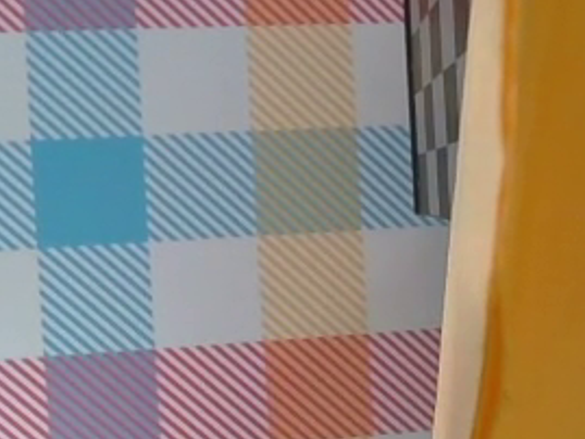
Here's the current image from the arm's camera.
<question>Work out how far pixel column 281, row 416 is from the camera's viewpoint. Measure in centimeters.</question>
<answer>71.8 centimeters.</answer>
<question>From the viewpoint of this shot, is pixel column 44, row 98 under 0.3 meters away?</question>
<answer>No.</answer>
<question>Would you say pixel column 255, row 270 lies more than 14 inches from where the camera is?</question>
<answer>Yes.</answer>
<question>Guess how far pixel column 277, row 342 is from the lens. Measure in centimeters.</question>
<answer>72.0 centimeters.</answer>
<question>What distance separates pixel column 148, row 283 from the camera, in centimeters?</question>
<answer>72.3 centimeters.</answer>
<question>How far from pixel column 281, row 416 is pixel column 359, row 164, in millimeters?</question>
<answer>220 millimeters.</answer>
